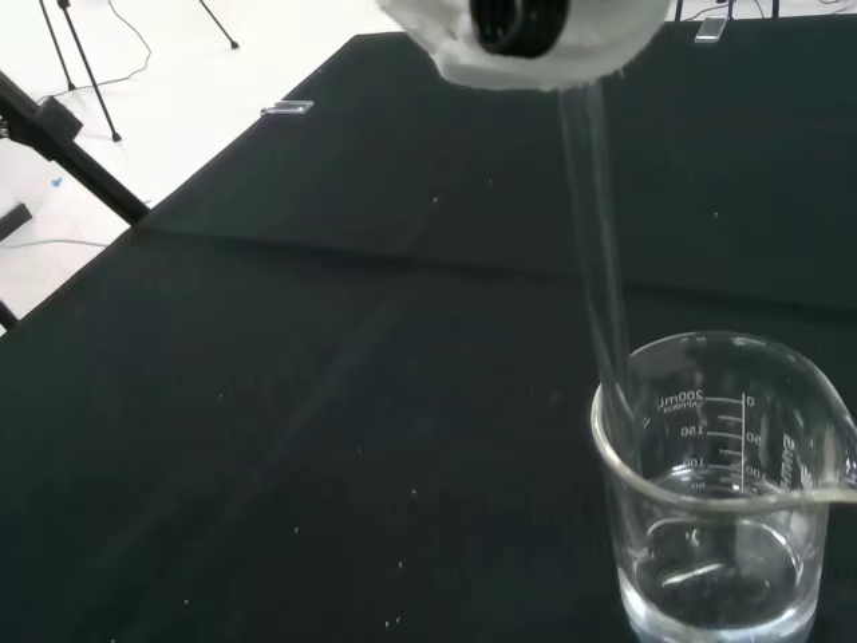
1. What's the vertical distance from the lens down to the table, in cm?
28.0 centimetres.
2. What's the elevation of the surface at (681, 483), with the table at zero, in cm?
4.2 centimetres.
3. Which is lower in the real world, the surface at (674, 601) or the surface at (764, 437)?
The surface at (674, 601).
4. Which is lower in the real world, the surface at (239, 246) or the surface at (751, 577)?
The surface at (239, 246).
